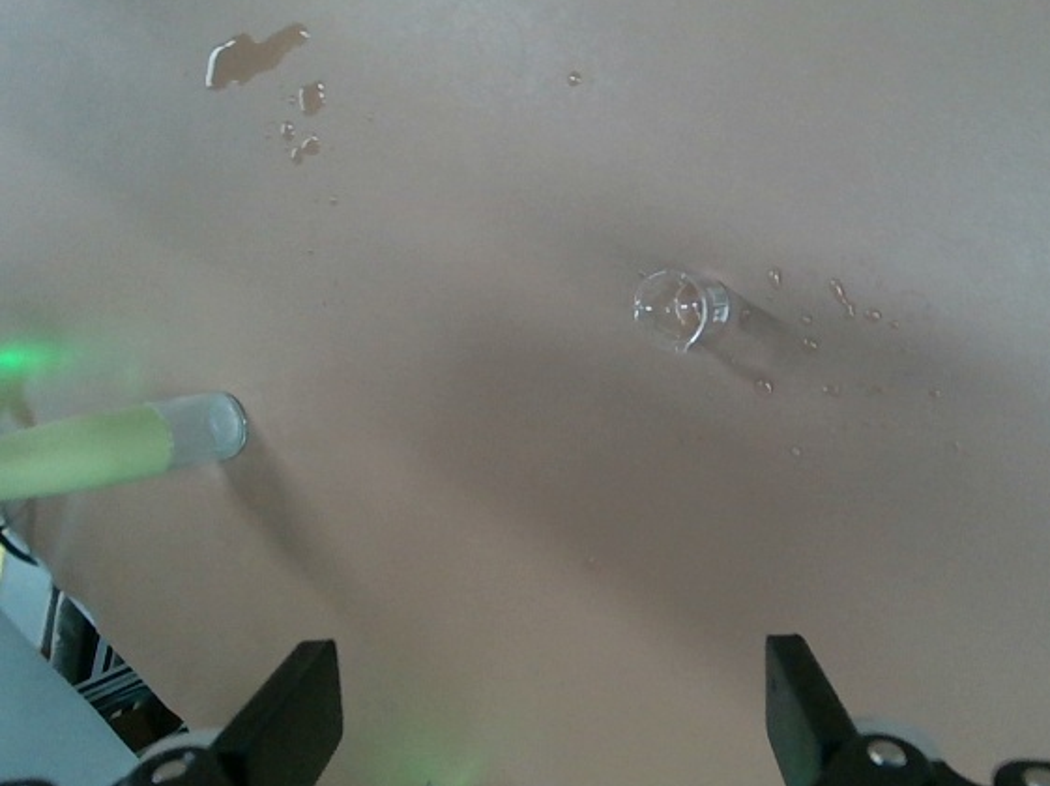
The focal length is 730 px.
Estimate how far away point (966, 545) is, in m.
0.46
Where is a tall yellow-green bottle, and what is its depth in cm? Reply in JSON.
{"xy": [111, 450], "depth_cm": 64.0}
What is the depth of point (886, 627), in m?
0.49
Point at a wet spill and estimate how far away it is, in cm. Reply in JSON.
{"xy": [259, 57], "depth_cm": 69.0}
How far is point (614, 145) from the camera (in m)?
0.53
